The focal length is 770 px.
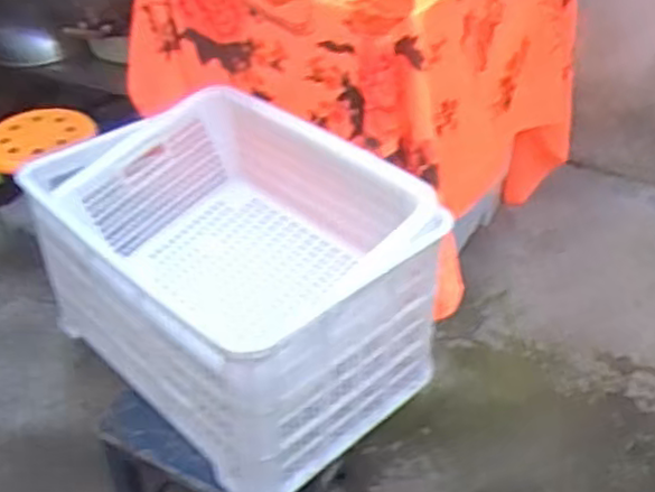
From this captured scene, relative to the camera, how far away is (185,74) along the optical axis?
146.2cm

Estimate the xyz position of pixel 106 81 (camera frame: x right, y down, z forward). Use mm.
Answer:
(-632, -472, 2211)

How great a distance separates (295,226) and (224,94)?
0.926 ft

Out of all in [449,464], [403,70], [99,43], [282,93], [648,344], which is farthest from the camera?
[99,43]

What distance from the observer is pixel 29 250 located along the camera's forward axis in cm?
215.9

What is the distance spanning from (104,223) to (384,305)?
1.829ft

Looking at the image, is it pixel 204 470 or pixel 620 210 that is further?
pixel 620 210

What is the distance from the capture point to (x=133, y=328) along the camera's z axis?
1.179 meters

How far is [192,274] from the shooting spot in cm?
137.9

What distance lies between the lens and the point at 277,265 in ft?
4.416

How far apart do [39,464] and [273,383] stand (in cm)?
95.9

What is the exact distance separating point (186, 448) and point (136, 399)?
0.120m

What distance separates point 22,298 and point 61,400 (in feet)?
1.222

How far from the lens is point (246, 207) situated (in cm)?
145.3

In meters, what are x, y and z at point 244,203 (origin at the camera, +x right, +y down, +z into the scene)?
(-0.157, -0.081, 1.460)

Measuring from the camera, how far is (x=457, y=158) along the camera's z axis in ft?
4.989

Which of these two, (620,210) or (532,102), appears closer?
(532,102)

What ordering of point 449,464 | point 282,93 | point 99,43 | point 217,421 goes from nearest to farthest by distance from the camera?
point 217,421 → point 282,93 → point 449,464 → point 99,43

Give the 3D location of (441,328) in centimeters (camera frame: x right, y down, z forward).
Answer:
(28.2, 20.4, 190.7)

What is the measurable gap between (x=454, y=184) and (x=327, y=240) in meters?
0.347

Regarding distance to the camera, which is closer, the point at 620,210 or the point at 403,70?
the point at 403,70

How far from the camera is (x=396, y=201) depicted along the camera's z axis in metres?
1.182

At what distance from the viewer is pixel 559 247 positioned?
216.9 cm
